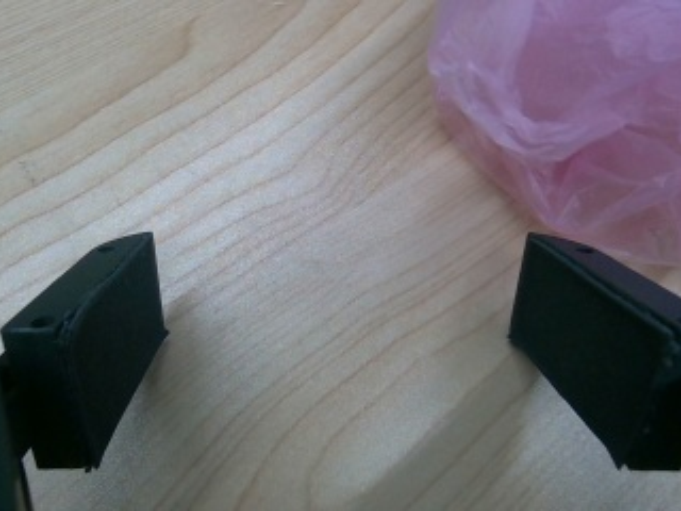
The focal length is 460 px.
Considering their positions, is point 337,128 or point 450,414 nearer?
point 450,414

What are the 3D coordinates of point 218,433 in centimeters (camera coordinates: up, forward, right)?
(-3.6, 9.1, -2.5)

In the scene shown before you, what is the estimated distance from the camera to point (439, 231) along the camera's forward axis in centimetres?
11.6

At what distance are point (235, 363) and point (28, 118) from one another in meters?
0.094

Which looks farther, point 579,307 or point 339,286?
point 339,286

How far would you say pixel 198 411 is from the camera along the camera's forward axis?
9.3 cm

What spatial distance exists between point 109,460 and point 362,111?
0.349 ft

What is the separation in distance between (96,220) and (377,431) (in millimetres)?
83

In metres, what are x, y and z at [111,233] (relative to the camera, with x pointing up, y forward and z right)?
(0.006, 0.109, -0.057)

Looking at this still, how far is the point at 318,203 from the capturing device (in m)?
0.117

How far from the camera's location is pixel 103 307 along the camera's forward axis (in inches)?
2.65

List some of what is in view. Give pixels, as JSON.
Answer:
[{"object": "bag", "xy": [618, 118]}]

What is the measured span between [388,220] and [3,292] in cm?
9.3

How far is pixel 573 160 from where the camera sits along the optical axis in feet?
0.354

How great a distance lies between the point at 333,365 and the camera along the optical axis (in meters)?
0.099

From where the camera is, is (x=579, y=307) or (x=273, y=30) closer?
(x=579, y=307)

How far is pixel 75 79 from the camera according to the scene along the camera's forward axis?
0.131m

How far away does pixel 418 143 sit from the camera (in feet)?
0.421
